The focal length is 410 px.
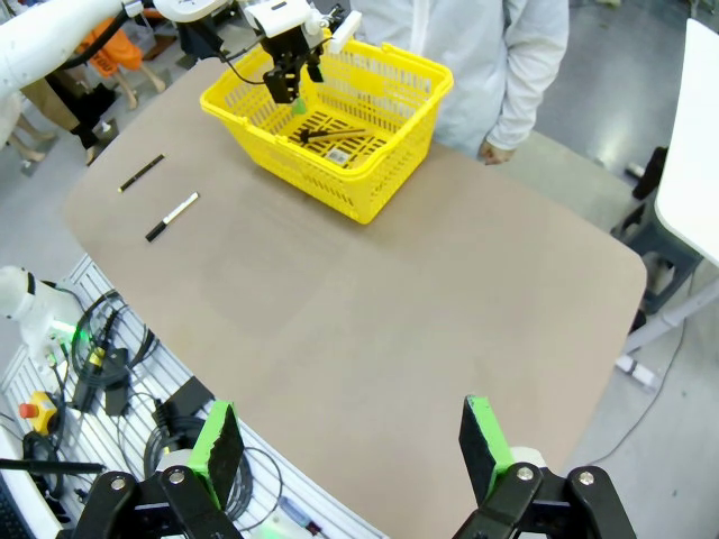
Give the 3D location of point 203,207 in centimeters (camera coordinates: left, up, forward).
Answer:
(28.6, 14.7, 75.3)

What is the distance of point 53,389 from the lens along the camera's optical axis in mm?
718

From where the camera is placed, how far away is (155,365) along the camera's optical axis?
28.11 inches

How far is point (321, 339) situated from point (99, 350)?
466 millimetres

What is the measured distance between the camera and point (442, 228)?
0.650 meters

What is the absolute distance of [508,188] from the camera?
0.641 metres

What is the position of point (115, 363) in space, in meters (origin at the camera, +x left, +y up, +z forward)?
(0.463, -0.158, 0.703)

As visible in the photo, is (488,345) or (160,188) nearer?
(488,345)

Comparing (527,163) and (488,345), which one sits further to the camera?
(527,163)

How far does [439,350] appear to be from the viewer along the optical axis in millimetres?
579

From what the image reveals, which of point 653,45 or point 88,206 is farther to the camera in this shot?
point 653,45

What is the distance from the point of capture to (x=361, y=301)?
2.121 ft

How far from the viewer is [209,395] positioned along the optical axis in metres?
0.647

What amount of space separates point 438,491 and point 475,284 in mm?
306

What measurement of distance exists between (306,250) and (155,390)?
38.6 centimetres

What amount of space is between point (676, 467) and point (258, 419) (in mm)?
1595

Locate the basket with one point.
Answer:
[382, 168]

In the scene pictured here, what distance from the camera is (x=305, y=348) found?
2.109ft
